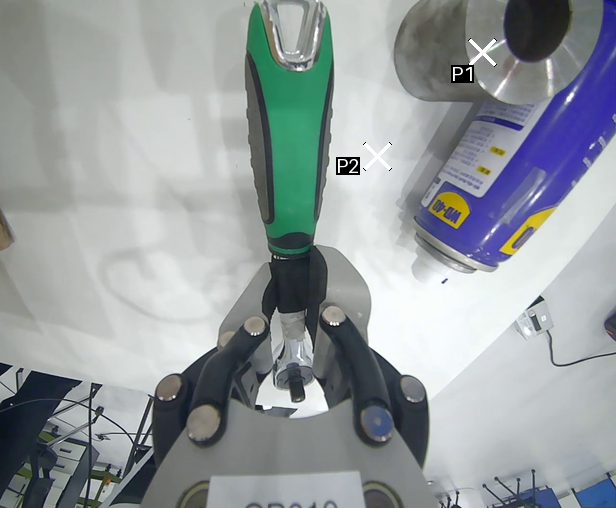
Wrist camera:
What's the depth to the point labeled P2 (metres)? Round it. 0.11m
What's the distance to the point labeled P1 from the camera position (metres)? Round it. 0.05m
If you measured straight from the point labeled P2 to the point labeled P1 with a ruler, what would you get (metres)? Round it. 0.06m
